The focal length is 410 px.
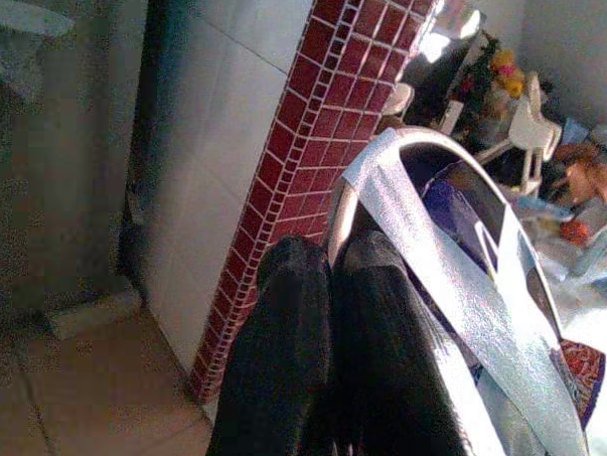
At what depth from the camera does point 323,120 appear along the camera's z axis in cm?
55.7

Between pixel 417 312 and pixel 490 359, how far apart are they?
2.63 inches

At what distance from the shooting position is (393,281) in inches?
2.86

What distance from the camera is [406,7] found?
1.710ft

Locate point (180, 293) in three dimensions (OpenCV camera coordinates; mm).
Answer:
(-266, 142, 887)

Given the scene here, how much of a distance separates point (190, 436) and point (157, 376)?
14.6cm

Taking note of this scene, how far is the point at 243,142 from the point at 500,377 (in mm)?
587

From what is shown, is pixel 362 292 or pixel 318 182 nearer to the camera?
pixel 362 292

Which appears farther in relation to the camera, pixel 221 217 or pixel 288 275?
pixel 221 217

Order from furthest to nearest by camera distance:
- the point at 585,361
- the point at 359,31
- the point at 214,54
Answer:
the point at 214,54 > the point at 359,31 > the point at 585,361

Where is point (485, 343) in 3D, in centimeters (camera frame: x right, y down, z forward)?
(5.3, 3.4, 11.9)

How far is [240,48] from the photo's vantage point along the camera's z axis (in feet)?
2.041

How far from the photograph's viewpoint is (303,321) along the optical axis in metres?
0.063

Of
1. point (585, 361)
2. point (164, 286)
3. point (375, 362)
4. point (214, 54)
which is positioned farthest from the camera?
point (164, 286)

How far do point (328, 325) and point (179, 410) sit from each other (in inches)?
35.86

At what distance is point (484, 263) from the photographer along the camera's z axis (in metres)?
0.145

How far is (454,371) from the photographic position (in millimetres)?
60

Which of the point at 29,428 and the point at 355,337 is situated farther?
the point at 29,428

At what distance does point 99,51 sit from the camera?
613 millimetres

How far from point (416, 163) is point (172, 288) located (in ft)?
2.778

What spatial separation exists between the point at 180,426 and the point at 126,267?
41.2 centimetres

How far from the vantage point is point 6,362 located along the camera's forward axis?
0.824 meters

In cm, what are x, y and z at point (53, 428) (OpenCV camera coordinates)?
(-46.8, 37.5, 76.8)
